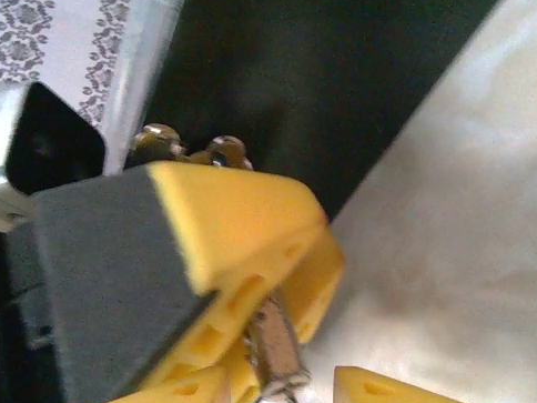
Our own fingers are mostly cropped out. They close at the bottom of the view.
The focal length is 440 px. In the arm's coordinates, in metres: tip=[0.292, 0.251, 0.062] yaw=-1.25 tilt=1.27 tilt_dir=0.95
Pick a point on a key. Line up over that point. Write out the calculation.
Key: at (277, 353)
Spot straight below the gripper: (282, 388)
Gap right in the image ≈ -0.001 m
Gap up in the image ≈ 0.007 m
Image right, in the arm's axes = (cos(yaw), sin(yaw)) = (cos(-1.25), sin(-1.25)) = (0.315, -0.949)
Image up, in the arm's axes = (-sin(yaw), cos(yaw)) = (0.949, 0.315)
Move = gap right × image right + gap up × image up = -0.001 × (0.315, -0.949) + 0.007 × (0.949, 0.315) = (0.006, 0.003) m
Target = tip + move = (0.292, 0.251) + (0.006, 0.003) = (0.298, 0.254) m
Length of the move = √(0.006² + 0.003²) = 0.007 m
Already lined up (within 0.02 m)? 0.007 < 0.02, so yes
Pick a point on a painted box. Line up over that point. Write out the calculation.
Painted box: at (345, 52)
Spot straight below the gripper: (282, 388)
Gap right in the image ≈ 0.014 m
Gap up in the image ≈ 0.090 m
Image right, in the arm's axes = (cos(yaw), sin(yaw)) = (cos(-1.25), sin(-1.25)) = (0.315, -0.949)
Image up, in the arm's axes = (-sin(yaw), cos(yaw)) = (0.949, 0.315)
Move = gap right × image right + gap up × image up = 0.014 × (0.315, -0.949) + 0.090 × (0.949, 0.315) = (0.090, 0.015) m
Target = tip + move = (0.292, 0.251) + (0.090, 0.015) = (0.382, 0.266) m
Length of the move = √(0.090² + 0.015²) = 0.091 m
Already lined up (within 0.02 m)? 0.091 ≥ 0.02, so no
